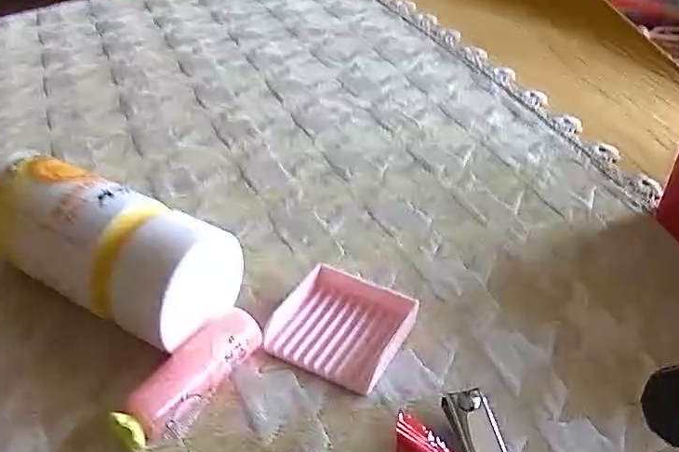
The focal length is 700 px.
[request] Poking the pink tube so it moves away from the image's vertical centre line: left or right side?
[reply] Right.
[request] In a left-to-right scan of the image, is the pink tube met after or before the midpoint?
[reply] Before.
